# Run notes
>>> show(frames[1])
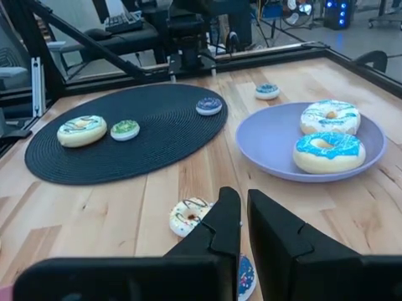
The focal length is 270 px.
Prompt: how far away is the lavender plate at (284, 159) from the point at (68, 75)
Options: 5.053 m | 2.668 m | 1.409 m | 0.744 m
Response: 0.744 m

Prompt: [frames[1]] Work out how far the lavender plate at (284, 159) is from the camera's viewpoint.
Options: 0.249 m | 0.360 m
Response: 0.360 m

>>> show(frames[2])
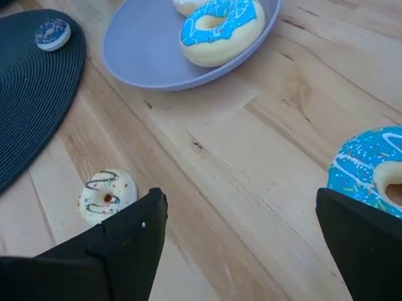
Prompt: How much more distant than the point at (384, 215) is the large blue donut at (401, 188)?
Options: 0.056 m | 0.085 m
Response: 0.085 m

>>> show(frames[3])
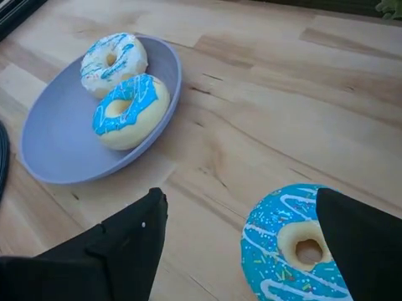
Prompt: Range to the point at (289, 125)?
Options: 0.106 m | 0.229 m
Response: 0.229 m

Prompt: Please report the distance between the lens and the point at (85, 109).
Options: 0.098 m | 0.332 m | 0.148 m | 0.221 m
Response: 0.332 m

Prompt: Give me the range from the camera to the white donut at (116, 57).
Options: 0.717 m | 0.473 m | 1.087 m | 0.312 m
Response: 0.312 m

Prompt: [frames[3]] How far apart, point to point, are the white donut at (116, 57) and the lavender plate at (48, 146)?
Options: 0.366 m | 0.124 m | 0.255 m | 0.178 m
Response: 0.124 m

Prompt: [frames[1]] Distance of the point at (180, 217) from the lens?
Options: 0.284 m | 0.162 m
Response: 0.284 m

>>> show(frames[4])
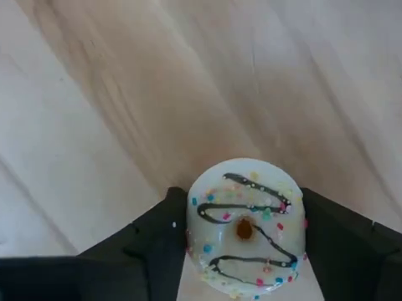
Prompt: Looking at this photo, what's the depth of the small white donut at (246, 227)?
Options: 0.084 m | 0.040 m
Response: 0.084 m

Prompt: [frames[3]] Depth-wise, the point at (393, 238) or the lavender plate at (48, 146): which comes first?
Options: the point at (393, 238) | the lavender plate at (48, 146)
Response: the point at (393, 238)

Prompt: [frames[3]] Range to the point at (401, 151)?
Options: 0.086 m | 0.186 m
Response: 0.186 m

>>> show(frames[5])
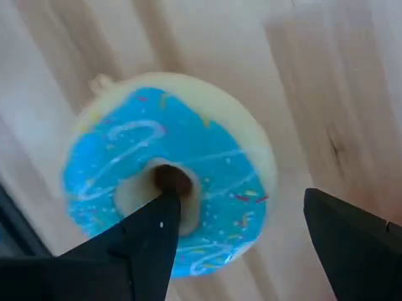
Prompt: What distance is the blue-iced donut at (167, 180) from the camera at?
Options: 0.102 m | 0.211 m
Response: 0.102 m

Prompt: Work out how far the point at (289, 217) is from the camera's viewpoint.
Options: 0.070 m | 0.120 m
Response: 0.120 m

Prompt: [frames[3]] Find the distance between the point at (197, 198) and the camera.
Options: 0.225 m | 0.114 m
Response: 0.225 m

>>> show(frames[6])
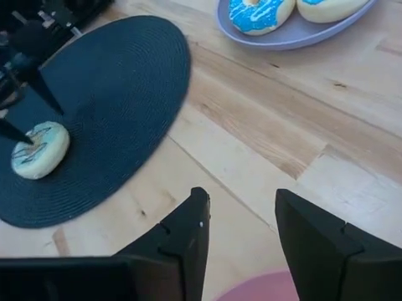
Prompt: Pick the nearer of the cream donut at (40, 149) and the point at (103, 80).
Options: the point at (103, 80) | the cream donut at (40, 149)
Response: the cream donut at (40, 149)

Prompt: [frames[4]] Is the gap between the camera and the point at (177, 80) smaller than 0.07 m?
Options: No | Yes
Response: No

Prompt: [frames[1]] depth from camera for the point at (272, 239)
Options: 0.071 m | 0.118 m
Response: 0.071 m

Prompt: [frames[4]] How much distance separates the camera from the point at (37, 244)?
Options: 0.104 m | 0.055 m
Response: 0.104 m

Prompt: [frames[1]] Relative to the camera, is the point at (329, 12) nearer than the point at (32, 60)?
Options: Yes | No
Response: No

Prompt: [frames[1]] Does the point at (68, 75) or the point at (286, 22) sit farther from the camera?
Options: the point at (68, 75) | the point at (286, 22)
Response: the point at (286, 22)

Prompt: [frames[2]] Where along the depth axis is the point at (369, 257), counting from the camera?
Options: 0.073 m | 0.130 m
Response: 0.073 m

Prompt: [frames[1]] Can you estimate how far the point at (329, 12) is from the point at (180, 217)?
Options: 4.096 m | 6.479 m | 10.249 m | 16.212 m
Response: 4.096 m

